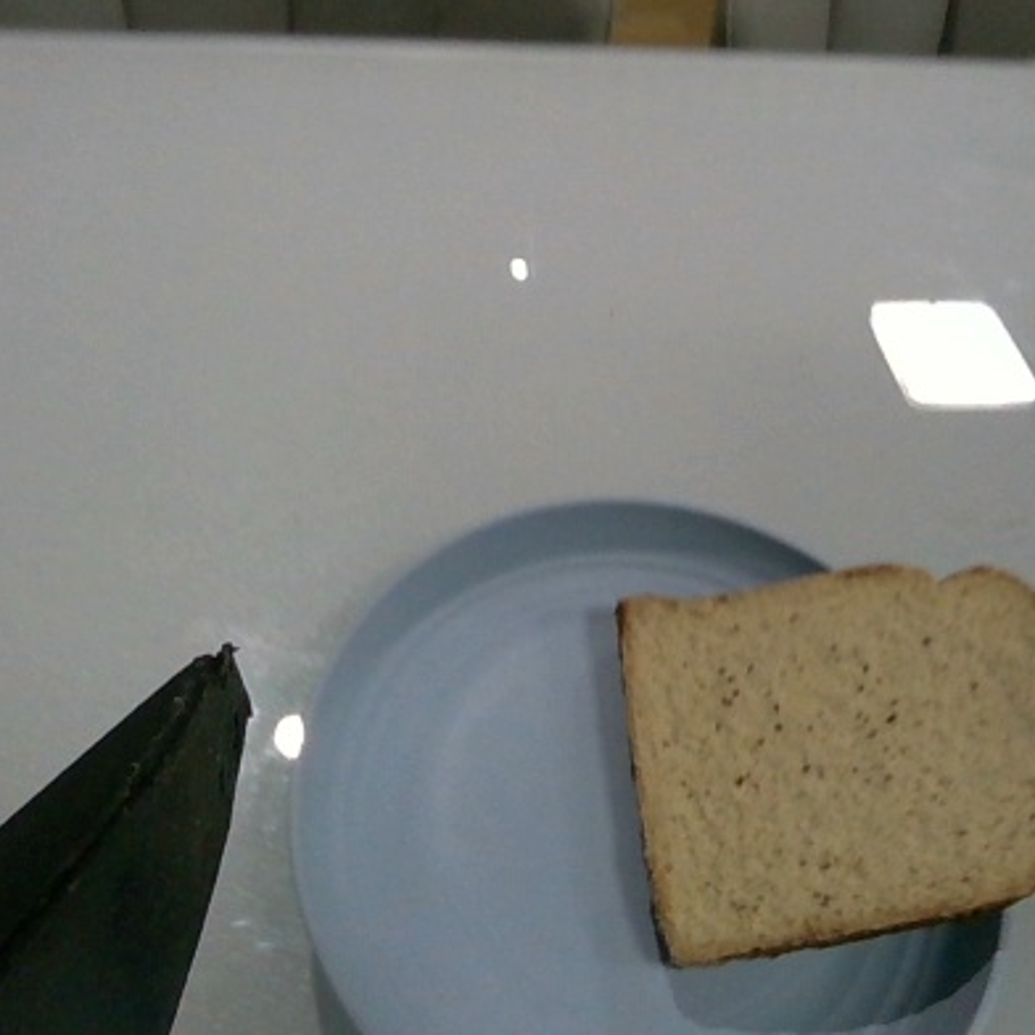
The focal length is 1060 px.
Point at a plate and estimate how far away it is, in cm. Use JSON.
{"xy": [468, 825], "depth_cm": 30.0}
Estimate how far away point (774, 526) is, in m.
0.395
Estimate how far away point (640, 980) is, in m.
0.274
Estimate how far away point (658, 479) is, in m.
0.408
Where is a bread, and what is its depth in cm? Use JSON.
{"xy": [867, 756], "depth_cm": 28.8}
